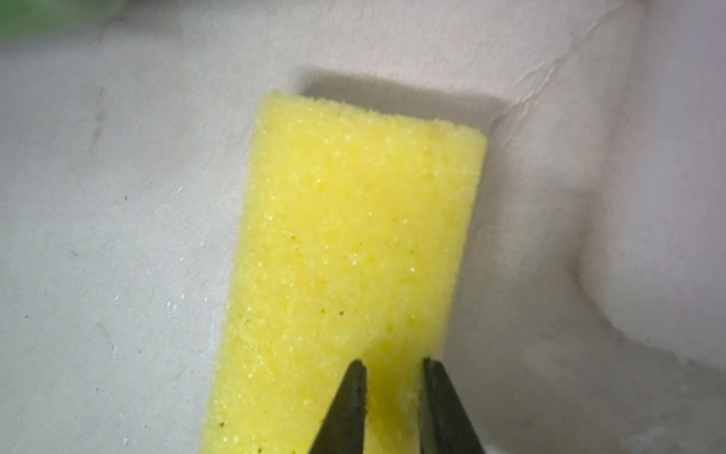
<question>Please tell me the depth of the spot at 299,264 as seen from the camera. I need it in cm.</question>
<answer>10</answer>
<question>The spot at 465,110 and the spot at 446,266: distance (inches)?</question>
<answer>2</answer>
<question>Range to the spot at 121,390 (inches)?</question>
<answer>6</answer>
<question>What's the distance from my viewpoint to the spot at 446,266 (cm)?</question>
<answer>9</answer>
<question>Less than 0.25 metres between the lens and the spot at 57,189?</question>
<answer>Yes</answer>
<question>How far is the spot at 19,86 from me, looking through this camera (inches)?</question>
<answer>7</answer>
